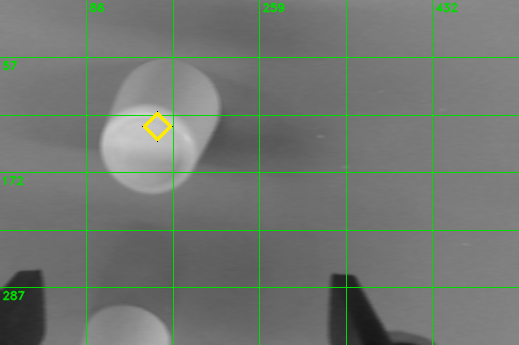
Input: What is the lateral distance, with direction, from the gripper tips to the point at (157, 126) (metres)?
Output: 0.025 to the left
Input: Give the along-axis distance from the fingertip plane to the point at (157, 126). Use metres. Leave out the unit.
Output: 0.114
